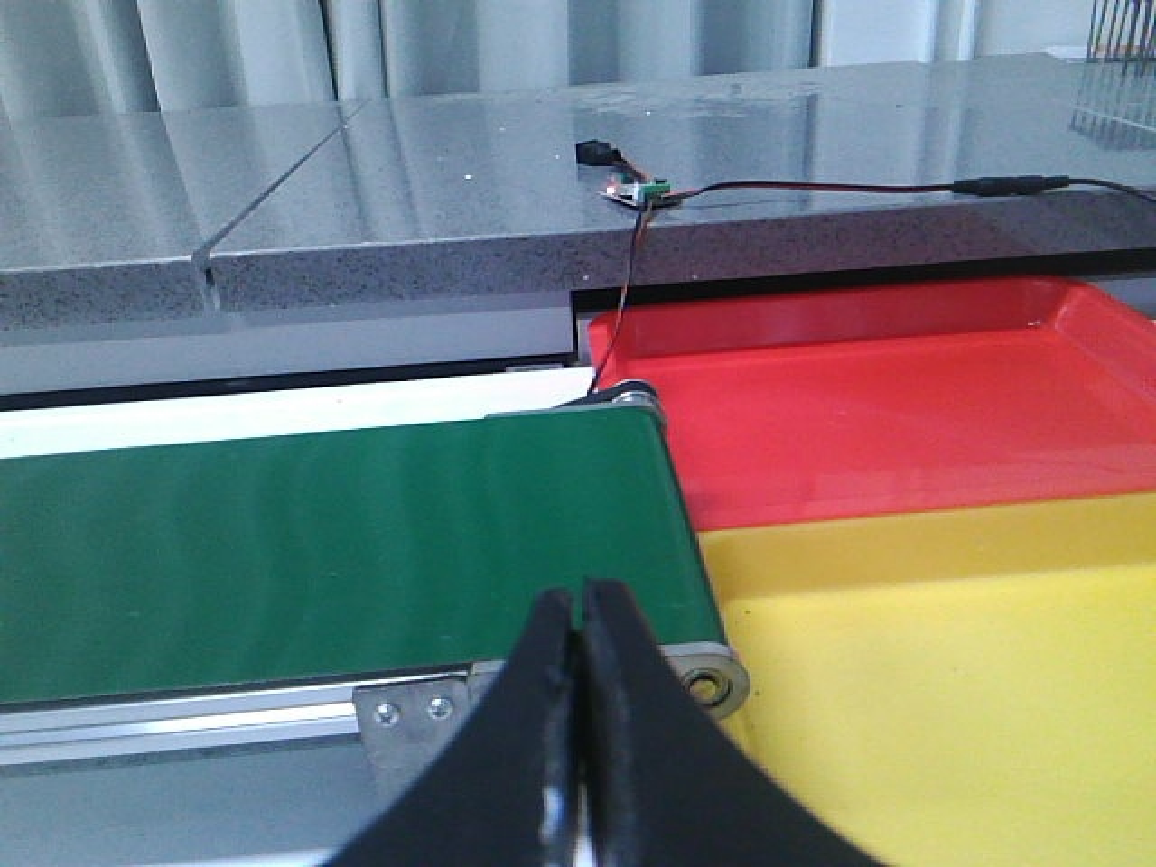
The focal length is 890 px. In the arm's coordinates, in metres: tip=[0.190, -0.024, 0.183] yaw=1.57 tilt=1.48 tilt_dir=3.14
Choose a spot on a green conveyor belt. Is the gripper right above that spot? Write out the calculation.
Green conveyor belt: at (351, 551)
Where the gripper would land: below the picture
Error right in the picture ≈ -0.086 m
Error up in the picture ≈ 0.167 m
Picture right, in the arm's axes = (cos(yaw), sin(yaw)) = (cos(1.57), sin(1.57)) = (0.001, 1.000)
Picture up, in the arm's axes = (-sin(yaw), cos(yaw)) = (-1.000, 0.001)
Move = error right × picture right + error up × picture up = -0.086 × (0.001, 1.000) + 0.167 × (-1.000, 0.001) = (-0.167, -0.086) m
New position = tip + move = (0.190, -0.024) + (-0.167, -0.086) = (0.023, -0.110) m
Length of the move = √((-0.167)² + (-0.086)²) = 0.188 m
Lined up (within 0.02 m)? 0.188 ≥ 0.02, so no
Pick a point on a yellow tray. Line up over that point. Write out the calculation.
Yellow tray: at (952, 663)
Where the gripper would land: below the picture
Error right in the picture ≈ 0.131 m
Error up in the picture ≈ 0.173 m
Picture right, in the arm's axes = (cos(yaw), sin(yaw)) = (cos(1.57), sin(1.57)) = (0.001, 1.000)
Picture up, in the arm's axes = (-sin(yaw), cos(yaw)) = (-1.000, 0.001)
Move = error right × picture right + error up × picture up = 0.131 × (0.001, 1.000) + 0.173 × (-1.000, 0.001) = (-0.173, 0.131) m
New position = tip + move = (0.190, -0.024) + (-0.173, 0.131) = (0.017, 0.107) m
Length of the move = √((-0.173)² + 0.131²) = 0.217 m
Lined up before moving (within 0.02 m)? 0.217 ≥ 0.02, so no
